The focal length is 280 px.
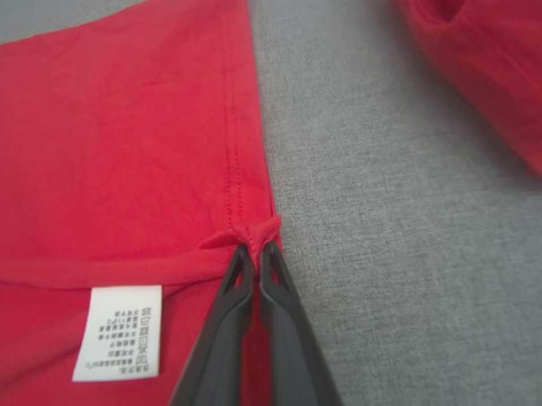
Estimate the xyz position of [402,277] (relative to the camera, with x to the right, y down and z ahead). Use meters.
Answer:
(0.047, 0.027, 0.103)

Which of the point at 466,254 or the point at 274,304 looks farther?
the point at 466,254

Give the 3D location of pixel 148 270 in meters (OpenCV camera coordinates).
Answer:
(-0.046, 0.026, 0.102)

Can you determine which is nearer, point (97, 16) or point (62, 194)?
point (62, 194)

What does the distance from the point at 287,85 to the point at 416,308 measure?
113 millimetres

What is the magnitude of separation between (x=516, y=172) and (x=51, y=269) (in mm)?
189

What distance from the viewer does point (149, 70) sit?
147mm

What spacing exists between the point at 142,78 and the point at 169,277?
10.9cm

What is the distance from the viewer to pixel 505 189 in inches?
4.41

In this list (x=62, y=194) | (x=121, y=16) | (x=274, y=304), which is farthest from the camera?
(x=121, y=16)

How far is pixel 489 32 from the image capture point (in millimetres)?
87

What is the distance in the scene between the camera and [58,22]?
0.199 metres

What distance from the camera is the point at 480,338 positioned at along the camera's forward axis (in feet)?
0.310

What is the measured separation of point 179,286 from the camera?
0.100m

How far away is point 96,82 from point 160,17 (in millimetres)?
58

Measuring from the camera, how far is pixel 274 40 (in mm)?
159

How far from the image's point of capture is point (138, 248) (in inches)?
4.29

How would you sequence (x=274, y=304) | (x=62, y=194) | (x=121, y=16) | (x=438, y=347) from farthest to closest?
(x=121, y=16) > (x=62, y=194) > (x=438, y=347) > (x=274, y=304)

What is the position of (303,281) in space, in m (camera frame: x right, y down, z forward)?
(0.012, 0.029, 0.104)

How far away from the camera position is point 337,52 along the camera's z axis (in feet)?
0.490

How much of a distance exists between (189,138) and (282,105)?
0.156 feet

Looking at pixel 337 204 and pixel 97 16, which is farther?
pixel 97 16
